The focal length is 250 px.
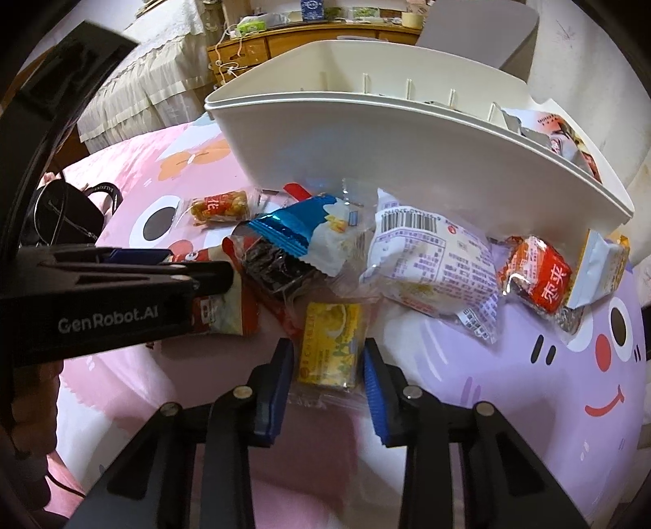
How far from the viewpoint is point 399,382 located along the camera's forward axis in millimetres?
86

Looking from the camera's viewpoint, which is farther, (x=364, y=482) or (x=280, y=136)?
(x=280, y=136)

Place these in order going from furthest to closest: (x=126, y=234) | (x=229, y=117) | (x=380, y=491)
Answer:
(x=126, y=234)
(x=229, y=117)
(x=380, y=491)

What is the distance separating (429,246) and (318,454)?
0.377 feet

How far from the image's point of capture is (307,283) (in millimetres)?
137

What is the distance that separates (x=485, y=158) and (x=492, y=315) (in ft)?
0.263

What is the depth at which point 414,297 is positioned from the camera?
0.396 feet

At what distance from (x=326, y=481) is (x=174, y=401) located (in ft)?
0.329

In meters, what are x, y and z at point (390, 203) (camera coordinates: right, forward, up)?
(0.033, 0.122, 0.039)

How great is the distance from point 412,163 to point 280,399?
0.132 metres

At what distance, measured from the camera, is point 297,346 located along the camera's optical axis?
131 millimetres

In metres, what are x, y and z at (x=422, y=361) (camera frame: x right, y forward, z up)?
(0.052, 0.123, -0.044)

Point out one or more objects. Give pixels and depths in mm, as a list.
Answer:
- red packet [537, 273]: 112 mm
- white bin [387, 147]: 118 mm
- yellow snack packet [332, 346]: 114 mm
- white barcode bag [431, 265]: 103 mm
- blue wrapper [301, 232]: 120 mm

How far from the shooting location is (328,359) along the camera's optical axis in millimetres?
112

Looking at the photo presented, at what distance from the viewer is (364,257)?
0.378 ft

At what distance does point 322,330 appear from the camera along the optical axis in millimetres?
118

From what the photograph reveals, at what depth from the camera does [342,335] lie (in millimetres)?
115
